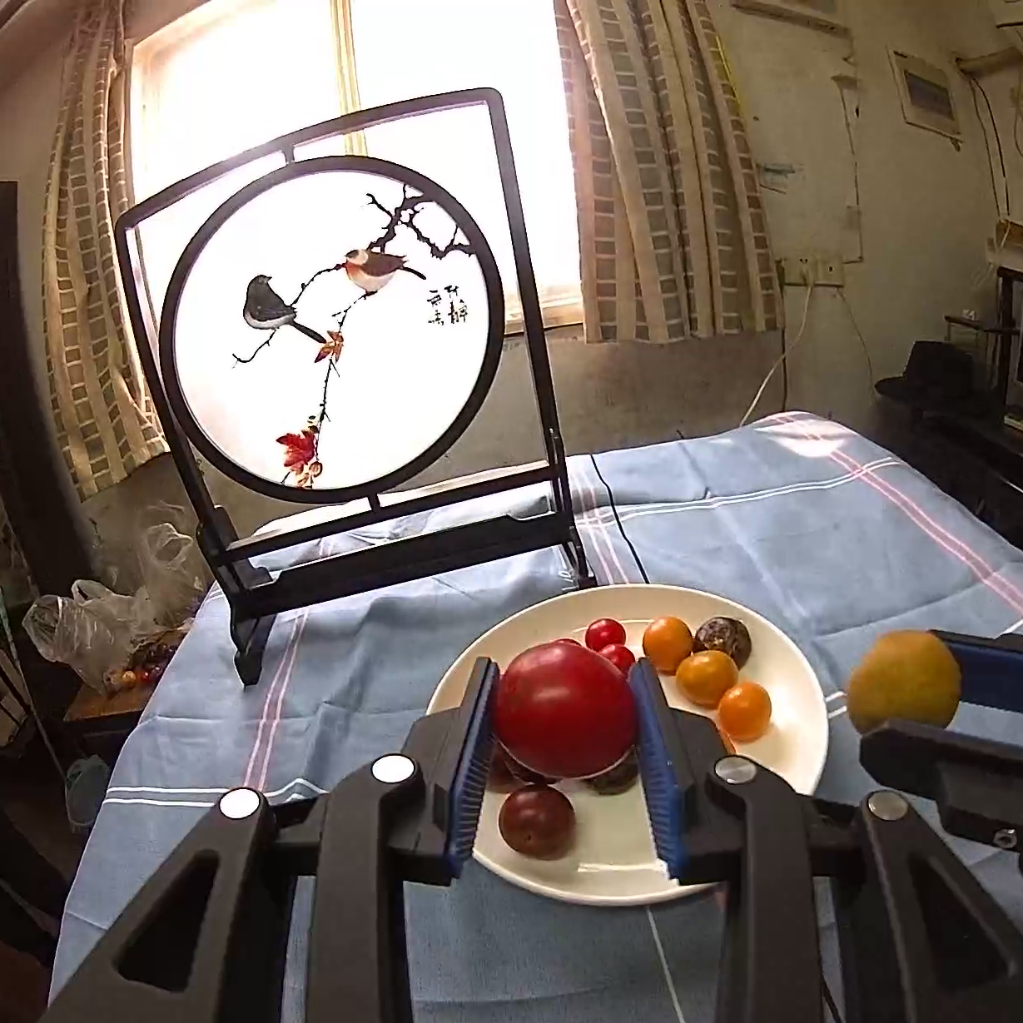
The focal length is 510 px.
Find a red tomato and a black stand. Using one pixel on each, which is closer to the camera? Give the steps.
Red tomato: pixel (562, 704), depth ≈ 10.0 cm
Black stand: pixel (257, 595), depth ≈ 45.8 cm
Comparison: 10.0 < 45.8
Closer to the camera: red tomato
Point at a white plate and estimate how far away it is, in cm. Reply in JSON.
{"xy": [613, 866], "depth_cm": 24.1}
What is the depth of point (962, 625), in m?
0.335
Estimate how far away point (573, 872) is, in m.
0.236
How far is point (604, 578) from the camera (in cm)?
48.2
